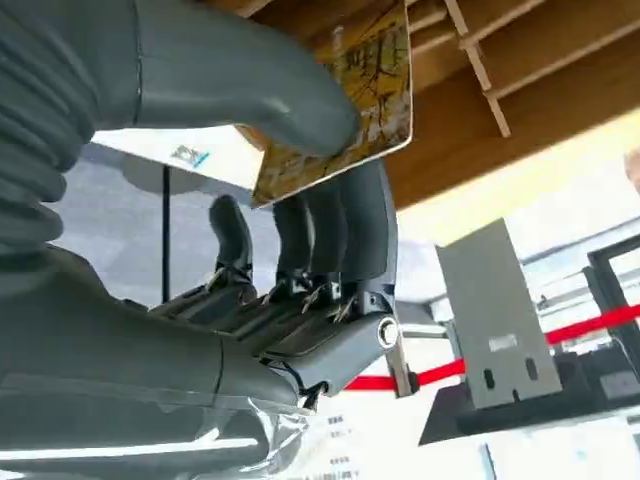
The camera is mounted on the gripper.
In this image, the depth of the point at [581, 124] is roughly 18cm.
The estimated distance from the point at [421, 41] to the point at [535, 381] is 96cm.
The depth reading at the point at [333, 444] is 324cm.
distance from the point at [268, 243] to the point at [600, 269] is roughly 241cm
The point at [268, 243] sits 220cm from the camera.
